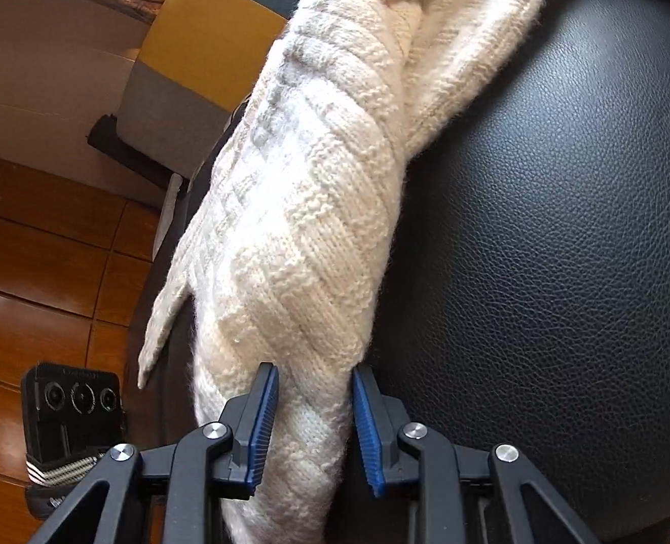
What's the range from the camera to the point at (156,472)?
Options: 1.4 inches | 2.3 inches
2.3 inches
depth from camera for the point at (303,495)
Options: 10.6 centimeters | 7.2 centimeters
10.6 centimeters
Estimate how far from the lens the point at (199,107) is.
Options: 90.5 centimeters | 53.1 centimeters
90.5 centimeters
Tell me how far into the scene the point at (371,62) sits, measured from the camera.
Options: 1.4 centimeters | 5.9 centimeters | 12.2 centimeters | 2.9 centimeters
12.2 centimeters
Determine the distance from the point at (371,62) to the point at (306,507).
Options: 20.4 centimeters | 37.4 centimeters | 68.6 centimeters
20.4 centimeters
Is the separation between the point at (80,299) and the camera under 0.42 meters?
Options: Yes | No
No
